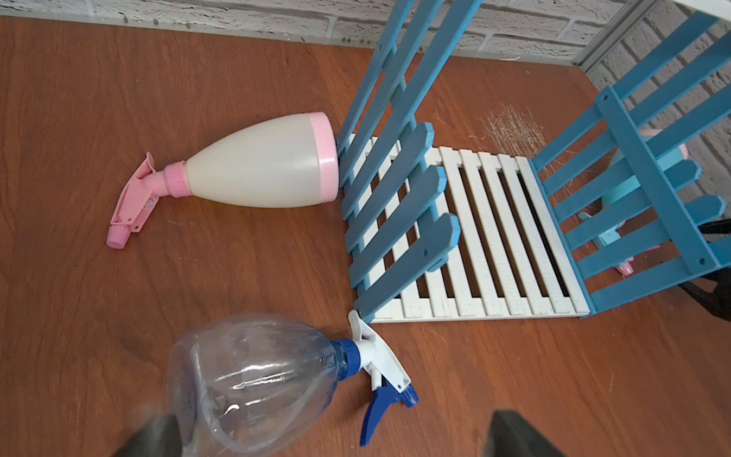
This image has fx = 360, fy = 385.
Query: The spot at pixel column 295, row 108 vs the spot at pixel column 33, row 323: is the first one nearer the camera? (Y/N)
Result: N
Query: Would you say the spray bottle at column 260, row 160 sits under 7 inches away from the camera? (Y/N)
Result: N
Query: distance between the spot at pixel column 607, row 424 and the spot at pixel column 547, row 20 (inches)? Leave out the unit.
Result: 24.8
